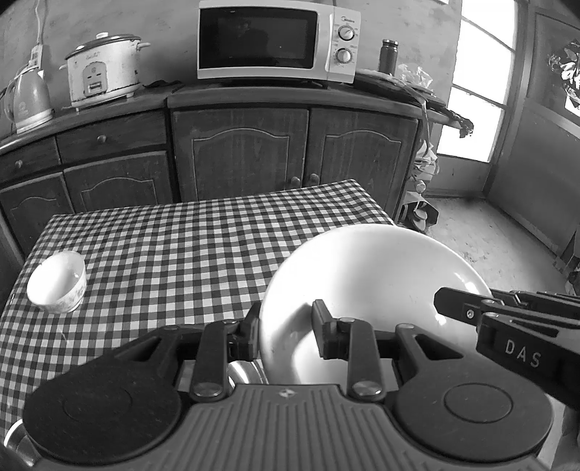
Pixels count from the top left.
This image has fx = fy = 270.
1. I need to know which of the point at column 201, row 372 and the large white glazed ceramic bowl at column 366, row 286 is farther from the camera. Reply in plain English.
The large white glazed ceramic bowl at column 366, row 286, by depth.
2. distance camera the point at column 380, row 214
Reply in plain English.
62.4 cm, roughly.
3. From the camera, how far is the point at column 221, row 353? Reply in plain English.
I'd estimate 7.7 cm.
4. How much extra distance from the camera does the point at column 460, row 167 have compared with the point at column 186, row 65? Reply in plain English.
By about 81.6 cm.
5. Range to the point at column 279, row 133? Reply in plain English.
The point at column 279, row 133 sits about 69.3 cm away.
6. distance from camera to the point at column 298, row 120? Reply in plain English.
Depth: 68.0 cm.
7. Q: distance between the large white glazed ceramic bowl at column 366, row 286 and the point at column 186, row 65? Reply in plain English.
About 114.2 cm.
